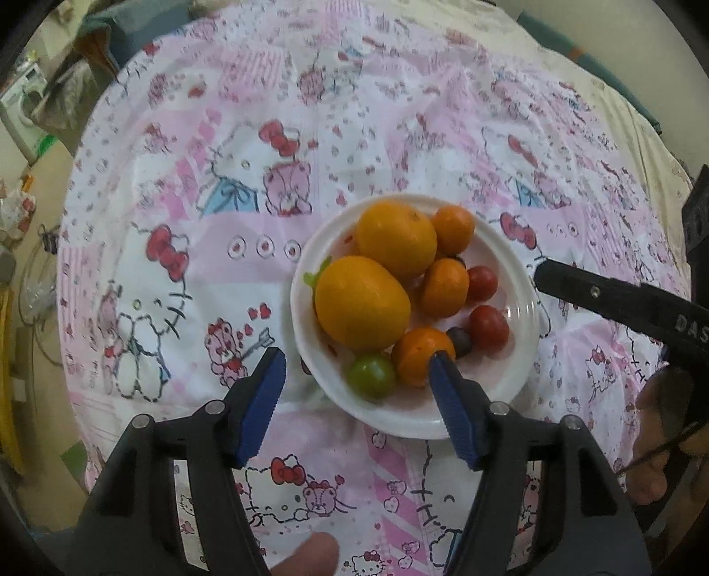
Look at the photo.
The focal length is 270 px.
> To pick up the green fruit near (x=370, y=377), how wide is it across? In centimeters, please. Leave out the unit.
3
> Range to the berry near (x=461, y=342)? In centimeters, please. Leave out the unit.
19
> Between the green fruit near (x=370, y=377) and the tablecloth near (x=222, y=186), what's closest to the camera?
green fruit
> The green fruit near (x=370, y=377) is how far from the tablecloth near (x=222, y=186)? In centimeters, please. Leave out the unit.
19
